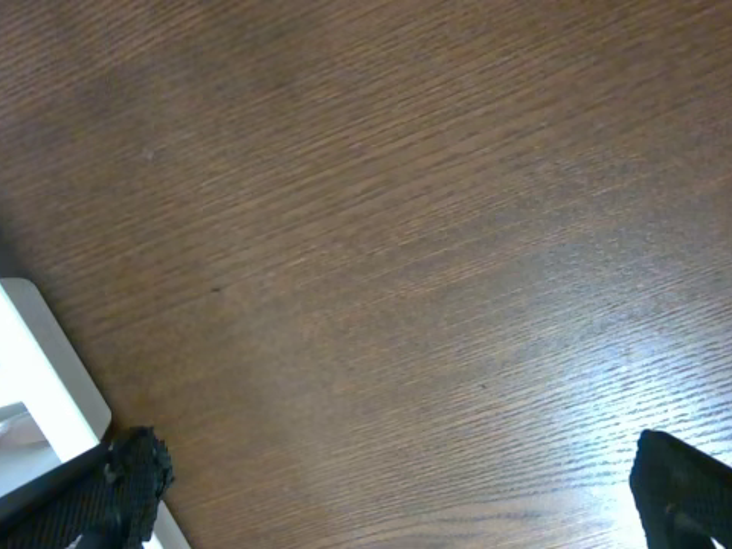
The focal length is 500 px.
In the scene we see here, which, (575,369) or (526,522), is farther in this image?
(526,522)

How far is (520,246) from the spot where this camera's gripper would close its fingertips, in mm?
147

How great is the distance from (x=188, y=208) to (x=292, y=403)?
0.104 meters

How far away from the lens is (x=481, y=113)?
206 millimetres

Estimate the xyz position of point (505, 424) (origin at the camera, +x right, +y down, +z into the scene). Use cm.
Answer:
(6.9, 7.4, 24.0)

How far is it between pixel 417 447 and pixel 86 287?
17.7 cm

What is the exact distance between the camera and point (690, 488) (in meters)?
0.074

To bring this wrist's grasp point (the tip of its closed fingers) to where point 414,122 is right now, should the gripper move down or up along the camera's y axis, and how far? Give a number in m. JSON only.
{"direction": "up", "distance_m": 0.099}

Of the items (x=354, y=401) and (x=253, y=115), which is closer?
(x=253, y=115)

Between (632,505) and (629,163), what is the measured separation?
173mm

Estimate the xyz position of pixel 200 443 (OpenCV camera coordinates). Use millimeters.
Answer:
(-83, 85, 255)

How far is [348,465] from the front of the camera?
0.827ft

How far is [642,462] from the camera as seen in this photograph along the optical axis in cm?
8.9

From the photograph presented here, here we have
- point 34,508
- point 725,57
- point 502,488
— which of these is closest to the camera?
point 34,508

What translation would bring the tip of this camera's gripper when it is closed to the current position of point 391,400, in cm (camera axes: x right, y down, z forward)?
(0.7, 2.7, 14.7)

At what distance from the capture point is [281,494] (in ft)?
0.850

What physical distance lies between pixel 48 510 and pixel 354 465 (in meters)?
0.199

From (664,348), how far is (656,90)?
116mm

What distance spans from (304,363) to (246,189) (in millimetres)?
86

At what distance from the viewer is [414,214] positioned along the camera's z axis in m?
0.218

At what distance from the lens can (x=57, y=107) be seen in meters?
0.220

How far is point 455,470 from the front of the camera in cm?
24.8

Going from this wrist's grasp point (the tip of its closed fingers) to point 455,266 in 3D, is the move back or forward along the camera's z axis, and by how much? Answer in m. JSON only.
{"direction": "forward", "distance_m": 0.128}

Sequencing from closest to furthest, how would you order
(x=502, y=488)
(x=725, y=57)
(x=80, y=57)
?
(x=725, y=57), (x=80, y=57), (x=502, y=488)

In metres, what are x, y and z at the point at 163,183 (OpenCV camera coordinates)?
(-0.089, -0.040, 0.224)

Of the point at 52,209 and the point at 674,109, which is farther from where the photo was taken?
the point at 52,209

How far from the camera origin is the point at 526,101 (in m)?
0.203
